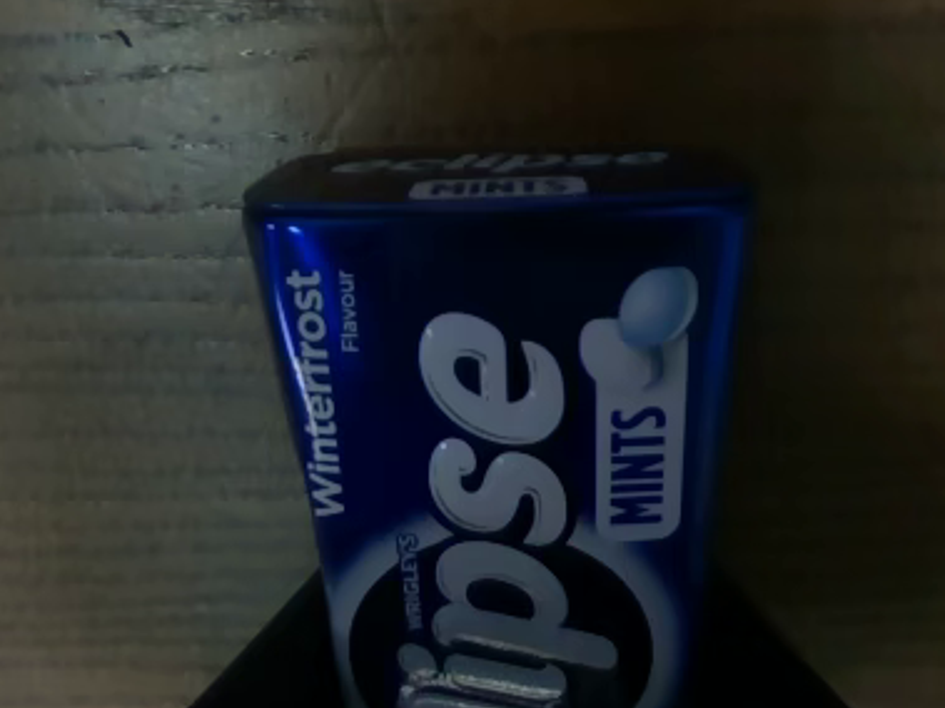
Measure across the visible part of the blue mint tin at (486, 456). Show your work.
Real size ≈ 3.4 cm
Opposite edges: (300, 456), (719, 456)
Apparent size = 719 − 300 = 419 px
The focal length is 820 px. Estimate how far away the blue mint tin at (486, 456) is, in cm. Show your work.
Depth = focal length × real size ÷ apparent size = 820 × 3.4 ÷ 419 = 6.7 cm
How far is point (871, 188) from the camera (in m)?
0.084
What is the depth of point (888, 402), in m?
0.092
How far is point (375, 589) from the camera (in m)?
0.069
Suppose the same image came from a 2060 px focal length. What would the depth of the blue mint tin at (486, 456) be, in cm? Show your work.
Depth = focal length × real size ÷ apparent size = 2060 × 3.4 ÷ 419 = 16.7 cm
